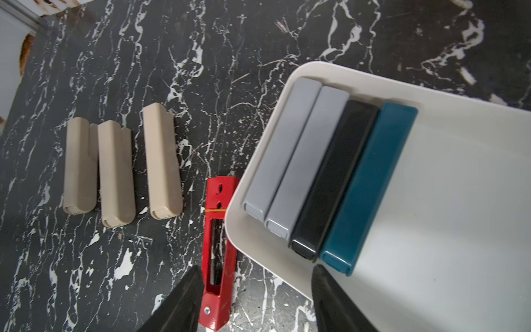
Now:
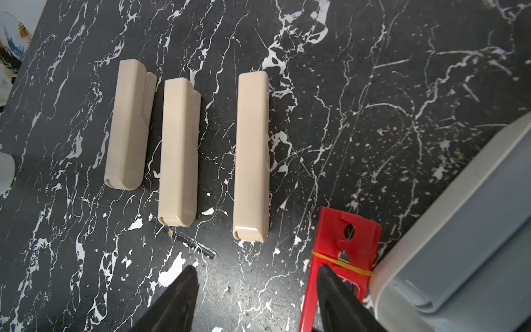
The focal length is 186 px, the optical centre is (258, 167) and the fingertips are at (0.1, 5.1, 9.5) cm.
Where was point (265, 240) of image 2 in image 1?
[177, 214]
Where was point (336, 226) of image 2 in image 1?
[214, 188]
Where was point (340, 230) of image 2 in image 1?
[216, 189]
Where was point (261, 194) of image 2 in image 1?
[165, 181]
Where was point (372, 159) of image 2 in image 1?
[238, 140]
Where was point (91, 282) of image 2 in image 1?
[63, 299]
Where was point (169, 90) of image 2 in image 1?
[101, 131]
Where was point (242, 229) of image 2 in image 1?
[156, 209]
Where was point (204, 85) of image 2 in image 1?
[133, 123]
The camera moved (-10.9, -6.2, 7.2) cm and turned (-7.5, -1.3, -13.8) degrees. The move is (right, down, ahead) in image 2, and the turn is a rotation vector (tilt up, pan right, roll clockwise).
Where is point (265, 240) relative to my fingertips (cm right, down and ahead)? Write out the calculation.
In image 1: (177, 214)
Lens distortion: small
Corrected for the turn = (177, 214) rotated by (7.5, 1.3, 13.8) degrees = (178, 169)
Parallax in x = 178 - 265 = -87 px
Pixels from centre = 178 - 258 = -80 px
Depth = (focal length × move right - pixels from centre × move ahead) / parallax = (186 × (-10.9) - (-80) × 7.2) / (-87) = (-2027.4 - (-576)) / (-87) = -1451.4 / (-87) = 16.7 cm
Right of the camera ≈ 0.6 cm
Down from the camera ≈ 6.1 cm
From the fingertips = (right, down, depth) - fingertips = (0.6, 6.1, 16.7) - (0.1, 5.1, 9.5) = (0.5, 1.0, 7.2) cm
Between the fingers? no
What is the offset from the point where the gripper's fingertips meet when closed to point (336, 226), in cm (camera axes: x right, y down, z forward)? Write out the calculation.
In image 1: (214, 188)
Lens distortion: small
Corrected for the turn = (214, 188) rotated by (7.5, 1.3, 13.8) degrees = (218, 153)
Parallax in x = 218 - 336 = -118 px
Pixels from centre = 218 - 258 = -40 px
Depth = (focal length × move right - pixels from centre × move ahead) / parallax = (186 × (-10.9) - (-40) × 7.2) / (-118) = (-2027.4 - (-288)) / (-118) = -1739.4 / (-118) = 14.7 cm
Right of the camera ≈ 6.1 cm
Down from the camera ≈ 4.4 cm
From the fingertips = (right, down, depth) - fingertips = (6.1, 4.4, 14.7) - (0.1, 5.1, 9.5) = (6.0, -0.7, 5.2) cm
Between the fingers? no
